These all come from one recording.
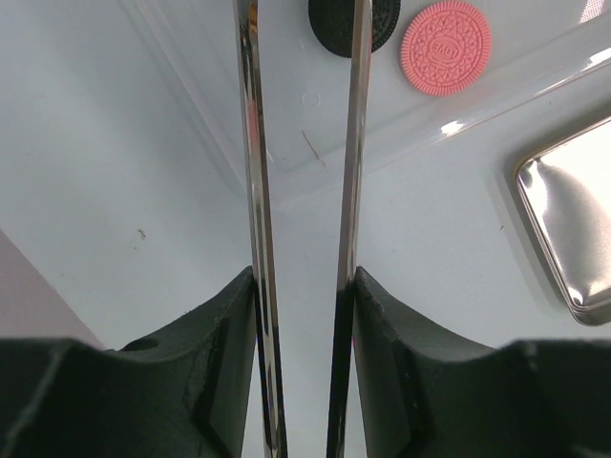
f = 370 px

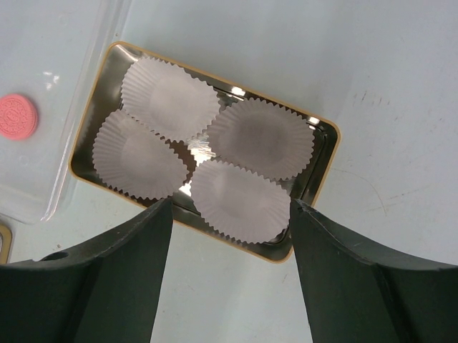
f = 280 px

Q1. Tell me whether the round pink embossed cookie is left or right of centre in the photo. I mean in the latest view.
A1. left

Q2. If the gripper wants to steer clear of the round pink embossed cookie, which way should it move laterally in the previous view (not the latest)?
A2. left

